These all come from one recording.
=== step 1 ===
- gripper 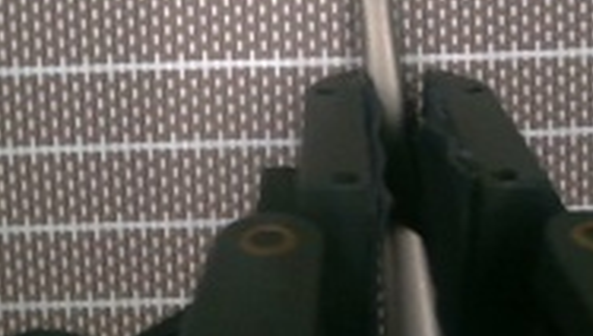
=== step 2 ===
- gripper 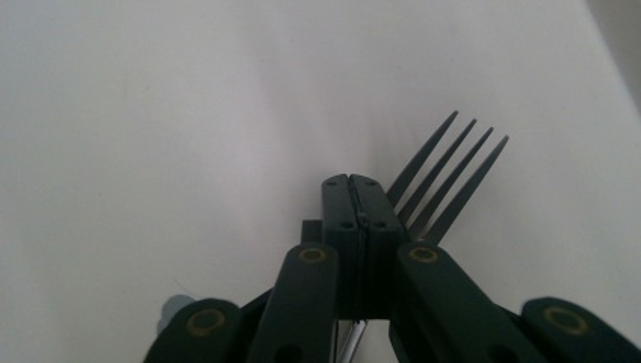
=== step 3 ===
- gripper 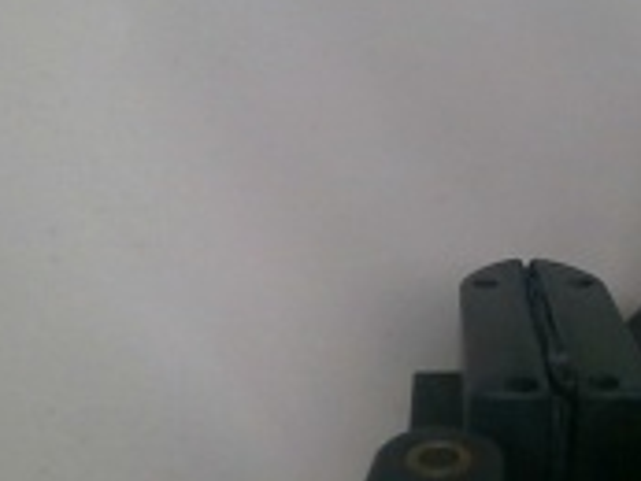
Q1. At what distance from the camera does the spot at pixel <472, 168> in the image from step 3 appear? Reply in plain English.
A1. From the lens, the spot at pixel <472, 168> in the image from step 3 is about 115 millimeters away.

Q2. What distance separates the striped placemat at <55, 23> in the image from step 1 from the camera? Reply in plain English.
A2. From where the picture was taken, the striped placemat at <55, 23> in the image from step 1 is about 108 millimeters away.

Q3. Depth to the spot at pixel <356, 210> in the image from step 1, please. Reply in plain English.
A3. The z-distance from the camera to the spot at pixel <356, 210> in the image from step 1 is 72 millimeters.

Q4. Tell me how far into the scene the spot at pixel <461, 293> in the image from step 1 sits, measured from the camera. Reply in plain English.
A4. The z-distance from the camera to the spot at pixel <461, 293> in the image from step 1 is 77 millimeters.

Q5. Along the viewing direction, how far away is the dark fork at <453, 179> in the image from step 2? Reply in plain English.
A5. The camera is separated from the dark fork at <453, 179> in the image from step 2 by 114 millimeters.

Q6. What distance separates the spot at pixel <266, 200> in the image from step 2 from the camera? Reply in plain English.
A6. Seen from the camera, the spot at pixel <266, 200> in the image from step 2 lies at a depth of 112 millimeters.

